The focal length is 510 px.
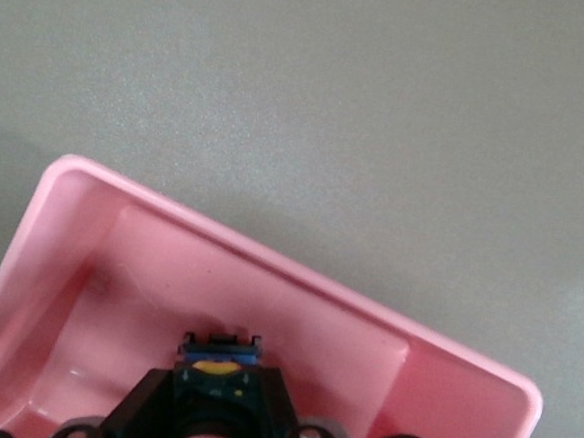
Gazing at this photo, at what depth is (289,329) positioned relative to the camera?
203mm

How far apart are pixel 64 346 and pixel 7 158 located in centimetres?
7.7

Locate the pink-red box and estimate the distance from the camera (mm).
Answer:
(445, 386), 179 mm

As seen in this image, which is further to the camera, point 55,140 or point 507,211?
point 507,211

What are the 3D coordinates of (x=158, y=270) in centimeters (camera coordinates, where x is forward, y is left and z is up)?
(19.5, 5.2, -2.0)

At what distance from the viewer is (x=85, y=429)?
11.1cm

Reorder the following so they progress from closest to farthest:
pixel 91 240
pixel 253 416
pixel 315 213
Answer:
pixel 253 416, pixel 91 240, pixel 315 213

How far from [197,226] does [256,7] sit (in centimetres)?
10.7

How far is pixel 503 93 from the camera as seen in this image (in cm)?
21.3

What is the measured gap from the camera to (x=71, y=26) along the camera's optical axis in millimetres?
188

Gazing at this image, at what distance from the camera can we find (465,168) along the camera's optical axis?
0.21 m

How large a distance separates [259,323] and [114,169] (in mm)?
83

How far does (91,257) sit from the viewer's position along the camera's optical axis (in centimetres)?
18.9

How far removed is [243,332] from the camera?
0.20 metres

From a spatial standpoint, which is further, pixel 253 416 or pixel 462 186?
pixel 462 186

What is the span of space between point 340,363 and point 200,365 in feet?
0.23

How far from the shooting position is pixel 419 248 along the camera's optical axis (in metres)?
0.21

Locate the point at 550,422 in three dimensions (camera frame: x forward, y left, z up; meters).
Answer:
(0.219, -0.107, -0.085)
